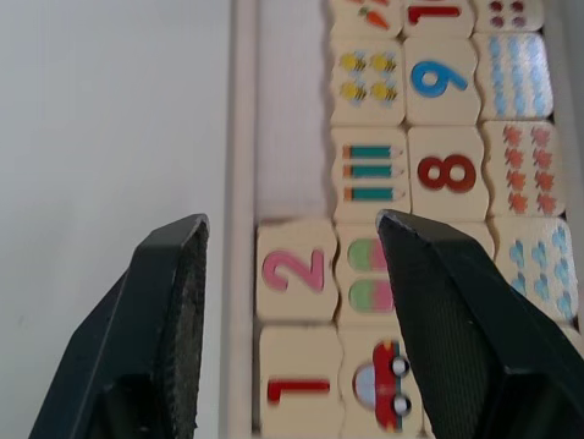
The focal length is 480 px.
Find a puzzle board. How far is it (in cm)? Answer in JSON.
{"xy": [400, 71], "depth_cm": 18.3}
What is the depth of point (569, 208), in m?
0.17
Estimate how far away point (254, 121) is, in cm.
18.2
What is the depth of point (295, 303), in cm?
16.6
